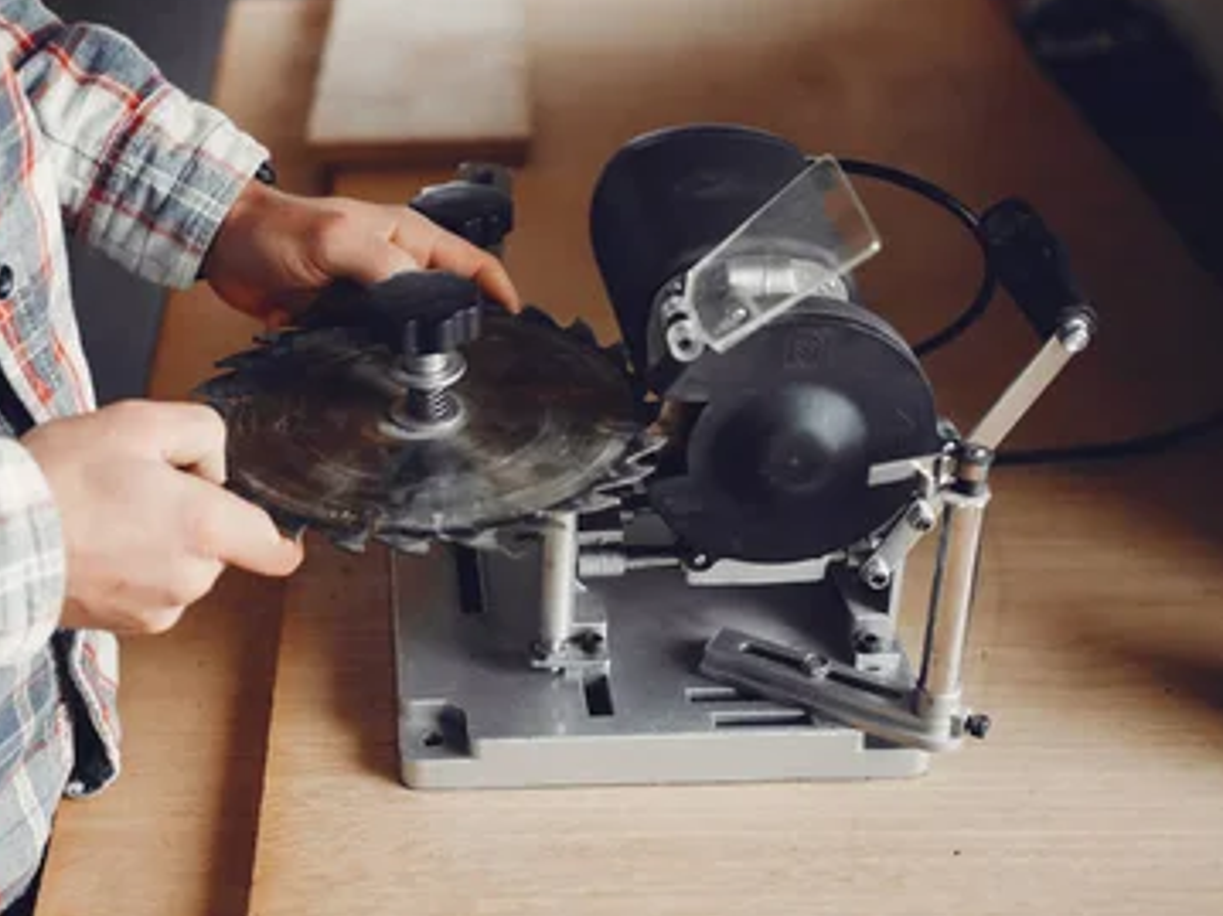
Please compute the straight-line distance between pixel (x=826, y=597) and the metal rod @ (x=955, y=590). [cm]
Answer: 12.1
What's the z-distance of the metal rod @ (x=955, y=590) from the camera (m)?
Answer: 1.277
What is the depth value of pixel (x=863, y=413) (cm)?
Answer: 126.6
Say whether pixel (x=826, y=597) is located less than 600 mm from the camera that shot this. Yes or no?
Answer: No.
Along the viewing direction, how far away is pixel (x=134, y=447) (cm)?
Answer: 120.8
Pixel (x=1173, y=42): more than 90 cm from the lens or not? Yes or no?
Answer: Yes.
